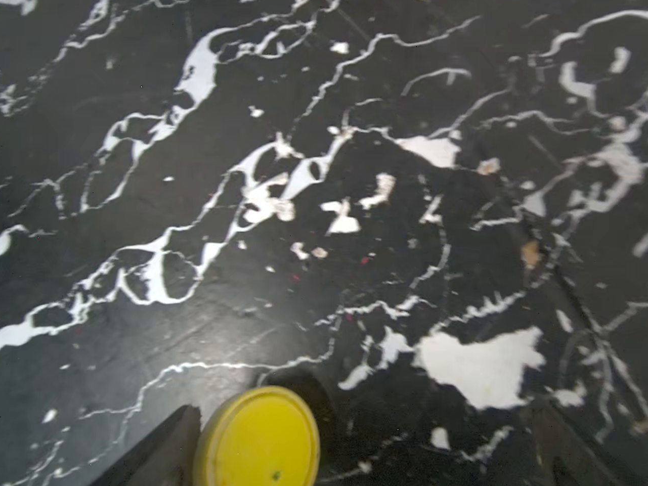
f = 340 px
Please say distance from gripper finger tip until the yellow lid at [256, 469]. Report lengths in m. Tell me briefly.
Around 0.031 m to the yellow lid at [256, 469].
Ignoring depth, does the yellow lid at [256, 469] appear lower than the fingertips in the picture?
Yes.
